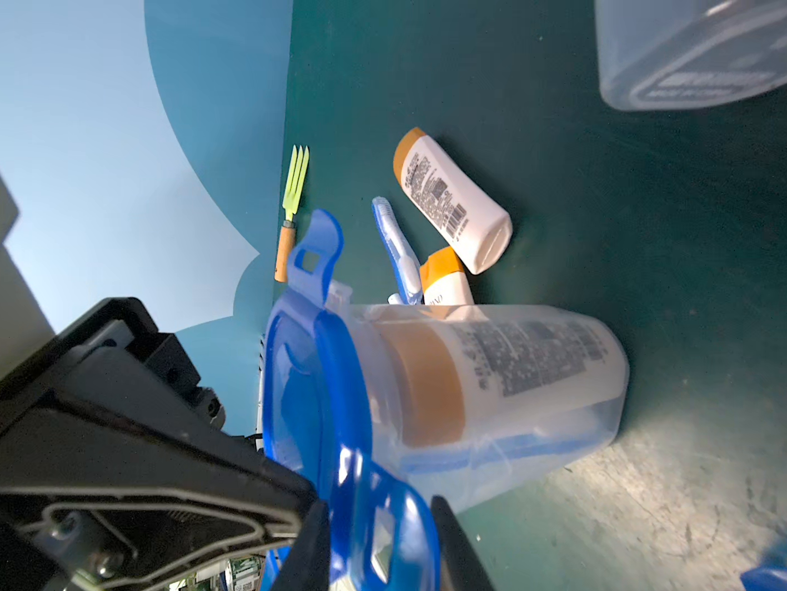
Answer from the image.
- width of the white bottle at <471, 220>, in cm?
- 3.6 cm
